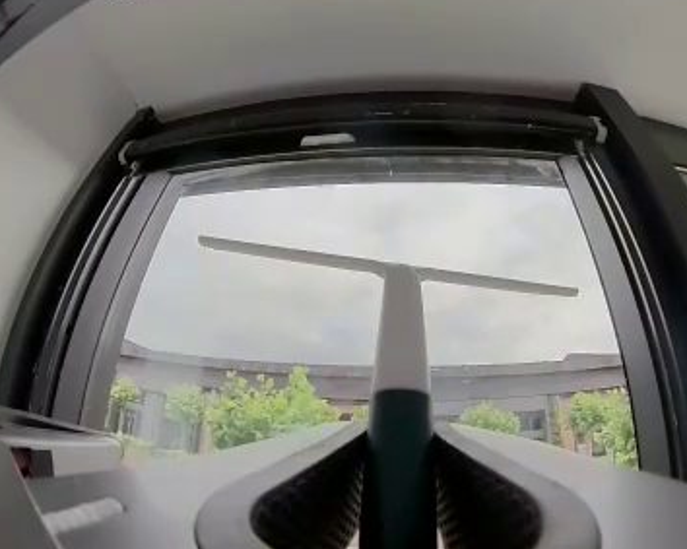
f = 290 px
Prompt: hey which is further back, point (346, 64) or the squeegee at (396, 361)
Tell me briefly.
Response: It's point (346, 64).

Prompt: What is the depth value of point (295, 86)? Tell me briefly.
Response: Its depth is about 49.0 centimetres.

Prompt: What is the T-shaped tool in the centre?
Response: Squeegee

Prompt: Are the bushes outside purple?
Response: Green

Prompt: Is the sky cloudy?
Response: Yes, it's overcast.

